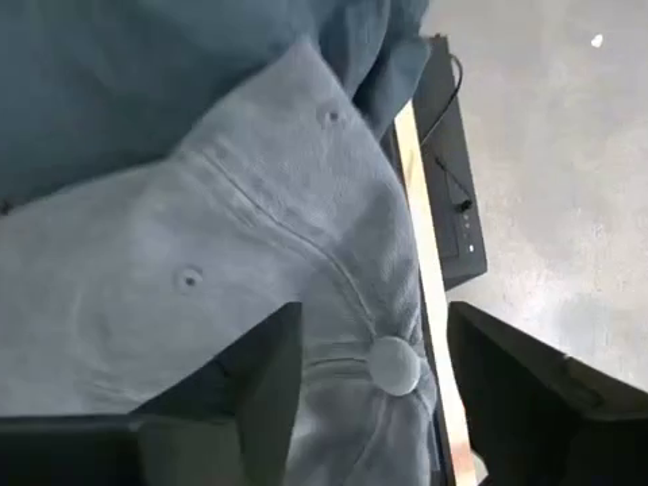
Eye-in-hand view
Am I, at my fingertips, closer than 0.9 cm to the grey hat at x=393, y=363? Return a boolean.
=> False
